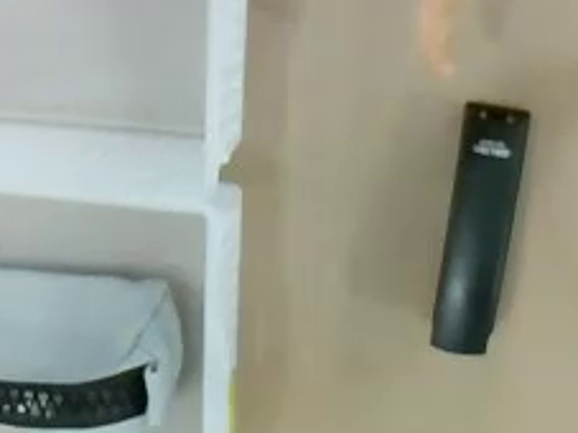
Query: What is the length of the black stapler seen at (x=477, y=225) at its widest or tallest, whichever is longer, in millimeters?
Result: About 117 mm, I think.
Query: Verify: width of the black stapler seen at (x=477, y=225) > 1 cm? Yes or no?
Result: yes
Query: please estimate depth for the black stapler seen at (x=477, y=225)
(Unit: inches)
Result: It's roughly 16.5 in from the lens.
